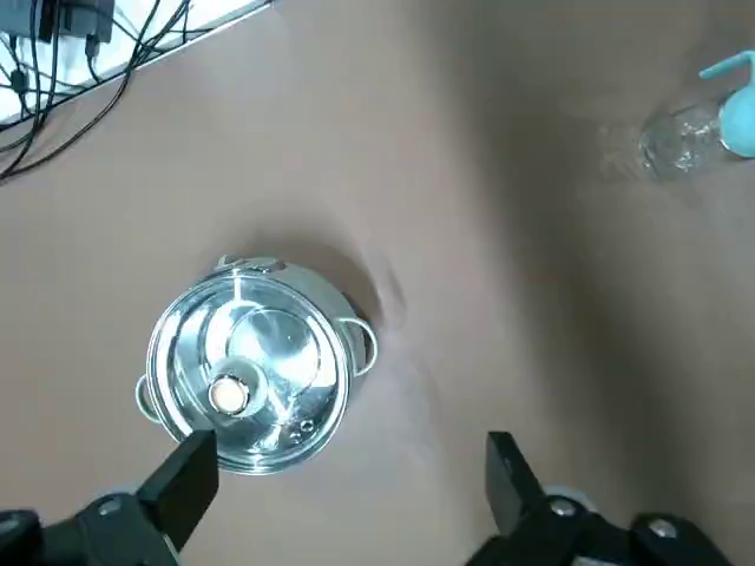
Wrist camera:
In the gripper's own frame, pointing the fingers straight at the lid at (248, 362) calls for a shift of 14 cm left and 8 cm down.
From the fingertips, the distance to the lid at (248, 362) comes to 38 cm.
